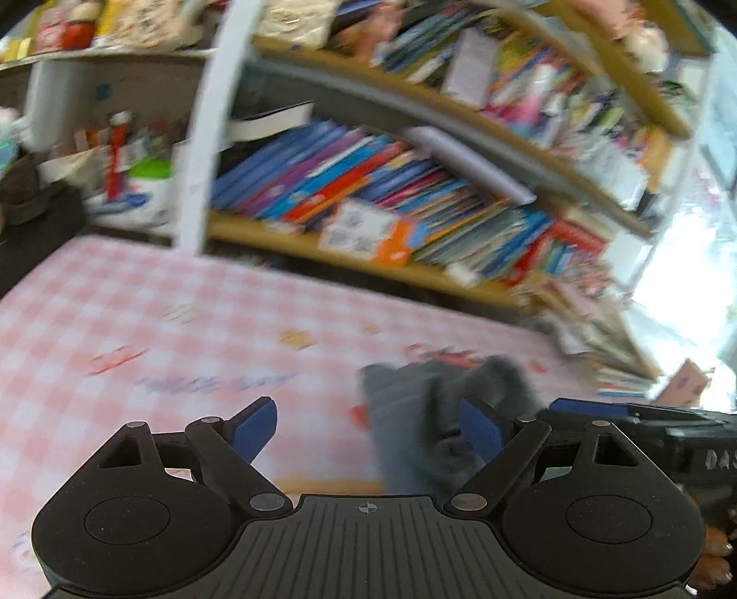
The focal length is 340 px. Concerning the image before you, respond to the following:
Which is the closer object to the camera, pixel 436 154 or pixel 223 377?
pixel 223 377

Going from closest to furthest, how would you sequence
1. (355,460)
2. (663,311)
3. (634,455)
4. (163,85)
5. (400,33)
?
1. (634,455)
2. (355,460)
3. (400,33)
4. (163,85)
5. (663,311)

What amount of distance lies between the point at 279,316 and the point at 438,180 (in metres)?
0.36

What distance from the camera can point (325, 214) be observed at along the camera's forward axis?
21.65 inches

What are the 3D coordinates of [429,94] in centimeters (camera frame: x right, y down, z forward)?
(8.4, -31.6, 40.8)

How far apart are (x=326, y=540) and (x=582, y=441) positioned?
71mm

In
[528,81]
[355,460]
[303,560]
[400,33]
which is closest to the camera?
[303,560]

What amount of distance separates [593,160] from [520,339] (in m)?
0.37

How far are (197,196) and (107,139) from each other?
337mm

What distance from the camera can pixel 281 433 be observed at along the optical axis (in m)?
0.28

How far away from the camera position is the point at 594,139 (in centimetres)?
45.5

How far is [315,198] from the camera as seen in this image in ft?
1.76

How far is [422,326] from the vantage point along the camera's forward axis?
0.52m

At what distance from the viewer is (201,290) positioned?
0.40m

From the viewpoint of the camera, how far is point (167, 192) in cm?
46.9

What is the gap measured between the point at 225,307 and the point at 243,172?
0.809 ft

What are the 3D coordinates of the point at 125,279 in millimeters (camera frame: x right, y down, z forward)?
(-312, -51, 360)

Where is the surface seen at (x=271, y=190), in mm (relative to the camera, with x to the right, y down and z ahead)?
(-159, -209, 516)

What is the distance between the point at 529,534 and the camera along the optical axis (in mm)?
48

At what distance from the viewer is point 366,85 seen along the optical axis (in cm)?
47.6

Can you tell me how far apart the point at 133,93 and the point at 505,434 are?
2.886 ft

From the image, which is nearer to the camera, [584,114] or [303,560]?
[303,560]

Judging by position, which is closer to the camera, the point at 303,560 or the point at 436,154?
the point at 303,560
